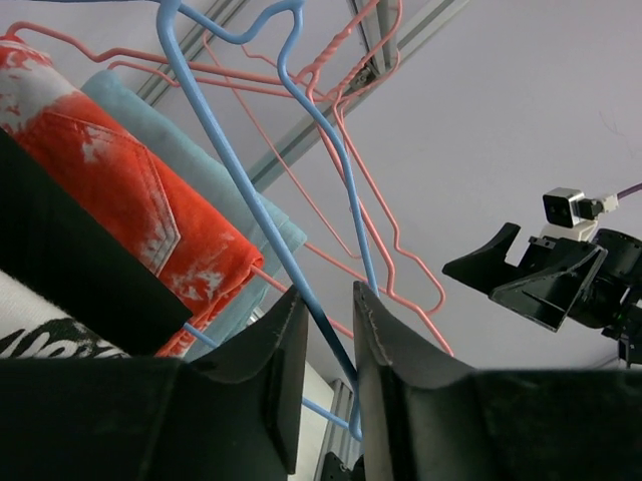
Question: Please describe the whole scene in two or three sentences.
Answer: Folded fabrics in red and white, pale blue, black, and white with dark markings hang on coloured wire hangers at the left. Black gripper jaws in the foreground are at a blue wire, while pink wires extend behind it. A second black robotic gripper with a small camera-like device is visible at the right against a plain grey background.

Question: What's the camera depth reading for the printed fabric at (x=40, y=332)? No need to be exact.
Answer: 137 millimeters

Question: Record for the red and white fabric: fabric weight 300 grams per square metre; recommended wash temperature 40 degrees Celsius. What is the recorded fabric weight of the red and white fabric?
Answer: The recorded fabric weight is 300 grams per square metre.

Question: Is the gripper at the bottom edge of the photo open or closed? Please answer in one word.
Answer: Closed

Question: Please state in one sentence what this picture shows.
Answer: The picture shows black gripper jaws at a blue wire hanger, with pink wire hangers and several folded fabrics nearby and another robotic gripper at the right.

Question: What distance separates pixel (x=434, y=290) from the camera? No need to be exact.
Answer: 807 millimeters

